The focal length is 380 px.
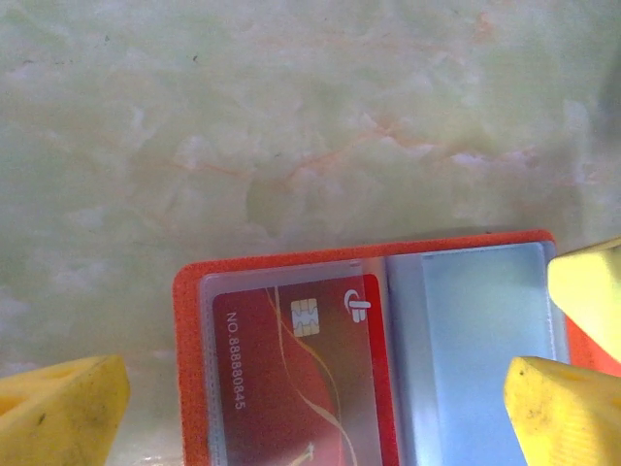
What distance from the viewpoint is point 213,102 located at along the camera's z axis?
13.2 cm

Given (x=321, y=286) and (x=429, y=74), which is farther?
(x=429, y=74)

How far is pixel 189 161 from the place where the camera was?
12.8 centimetres

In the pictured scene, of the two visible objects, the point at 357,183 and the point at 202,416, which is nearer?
the point at 202,416

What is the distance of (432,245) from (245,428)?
8.8 cm

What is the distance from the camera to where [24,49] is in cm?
12.0

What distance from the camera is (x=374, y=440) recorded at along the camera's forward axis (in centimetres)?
12.4

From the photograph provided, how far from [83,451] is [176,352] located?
45 mm

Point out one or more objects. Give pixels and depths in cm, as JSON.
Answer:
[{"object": "wallet", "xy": [291, 269], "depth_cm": 12.2}, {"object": "table", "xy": [291, 116], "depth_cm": 13.8}]

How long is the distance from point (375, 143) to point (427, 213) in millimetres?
33

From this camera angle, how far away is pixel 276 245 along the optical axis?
133 mm

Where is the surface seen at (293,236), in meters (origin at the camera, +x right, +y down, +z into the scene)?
(-0.006, 0.001, 0.134)

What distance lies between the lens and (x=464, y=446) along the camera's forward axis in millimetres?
133

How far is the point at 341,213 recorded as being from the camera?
13.9 cm

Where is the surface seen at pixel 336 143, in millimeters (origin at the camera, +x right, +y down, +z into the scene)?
(9, -33, 141)

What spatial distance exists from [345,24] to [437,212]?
0.263 ft

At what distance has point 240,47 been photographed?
135 millimetres
